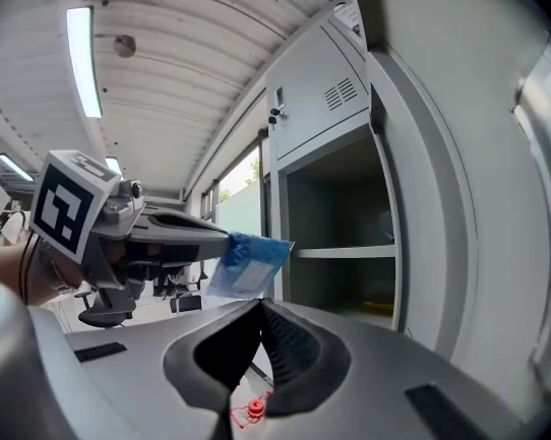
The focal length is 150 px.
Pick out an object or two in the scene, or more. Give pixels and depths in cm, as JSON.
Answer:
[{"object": "packet", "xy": [249, 266], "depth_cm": 18.1}]

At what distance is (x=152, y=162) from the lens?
2.429 m

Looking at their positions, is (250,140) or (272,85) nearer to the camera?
(272,85)

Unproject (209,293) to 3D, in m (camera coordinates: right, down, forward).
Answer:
(-0.090, 0.102, 0.190)

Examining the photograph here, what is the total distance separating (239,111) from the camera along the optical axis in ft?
5.114

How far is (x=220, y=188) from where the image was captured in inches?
113.67

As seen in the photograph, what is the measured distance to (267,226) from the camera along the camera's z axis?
151.4 cm

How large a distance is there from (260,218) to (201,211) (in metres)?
2.602

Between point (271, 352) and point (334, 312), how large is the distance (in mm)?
442

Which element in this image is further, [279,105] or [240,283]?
[279,105]

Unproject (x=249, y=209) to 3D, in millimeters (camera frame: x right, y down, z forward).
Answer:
(-322, -127, 1889)

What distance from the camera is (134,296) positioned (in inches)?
4.49

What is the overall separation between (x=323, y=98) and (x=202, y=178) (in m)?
3.130

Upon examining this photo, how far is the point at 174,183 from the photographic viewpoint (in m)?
3.478

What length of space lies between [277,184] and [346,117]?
223 millimetres

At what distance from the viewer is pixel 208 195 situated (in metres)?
3.423

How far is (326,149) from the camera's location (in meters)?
0.305

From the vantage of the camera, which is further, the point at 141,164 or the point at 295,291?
the point at 141,164
